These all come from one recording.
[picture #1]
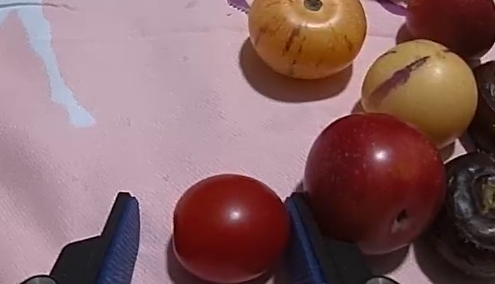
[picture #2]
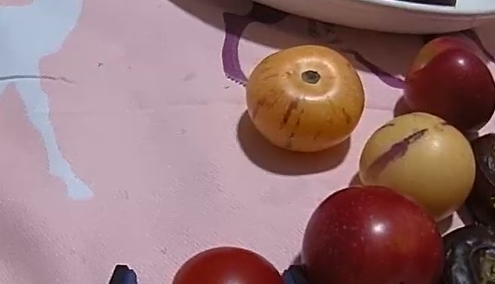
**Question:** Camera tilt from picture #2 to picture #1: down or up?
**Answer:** down

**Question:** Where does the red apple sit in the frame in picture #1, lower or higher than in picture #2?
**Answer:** higher

